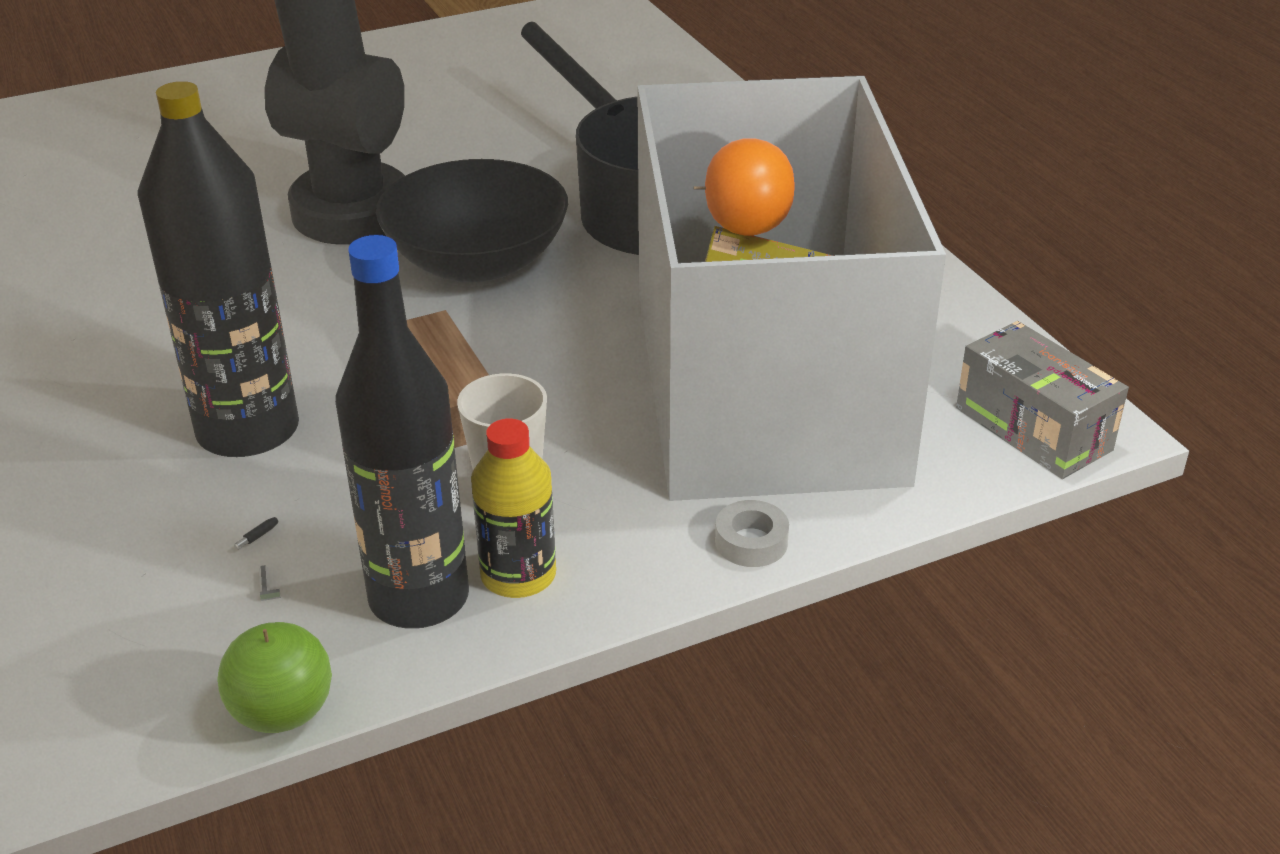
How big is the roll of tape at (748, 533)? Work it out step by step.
Physical size ≈ 5.6 cm
Opposite edges: (715, 533), (788, 533)
Size in pixels = 788 - 715 = 73 px
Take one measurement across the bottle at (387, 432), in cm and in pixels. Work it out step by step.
Physical size ≈ 7.3 cm
Opposite edges: (342, 440), (451, 422)
Size in pixels = √((451 - 342)² + (440 - 422)²) = 110 px
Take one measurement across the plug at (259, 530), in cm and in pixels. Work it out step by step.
Physical size ≈ 3.9 cm
Opposite edges: (235, 547), (277, 519)
Size in pixels = √((277 - 235)² + (547 - 519)²) = 50 px
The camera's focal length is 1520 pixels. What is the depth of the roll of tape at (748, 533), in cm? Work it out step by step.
Depth = focal length · physical size / size in pixels = 1520 · 5.6 / 73 = 116.6 cm
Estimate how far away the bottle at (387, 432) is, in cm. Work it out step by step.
Depth = focal length · physical size / size in pixels = 1520 · 7.3 / 110 = 100.9 cm
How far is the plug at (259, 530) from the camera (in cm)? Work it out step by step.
Depth = focal length · physical size / size in pixels = 1520 · 3.9 / 50 = 118.6 cm
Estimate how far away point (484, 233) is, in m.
1.543
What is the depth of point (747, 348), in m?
1.134
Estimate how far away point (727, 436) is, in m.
1.184
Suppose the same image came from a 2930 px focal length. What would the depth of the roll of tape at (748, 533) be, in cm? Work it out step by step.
Depth = focal length · physical size / size in pixels = 2930 · 5.6 / 73 = 224.8 cm
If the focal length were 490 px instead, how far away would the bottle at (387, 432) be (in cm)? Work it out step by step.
Depth = focal length · physical size / size in pixels = 490 · 7.3 / 110 = 32.5 cm
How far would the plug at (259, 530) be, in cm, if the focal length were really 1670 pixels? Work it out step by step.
Depth = focal length · physical size / size in pixels = 1670 · 3.9 / 50 = 130.3 cm
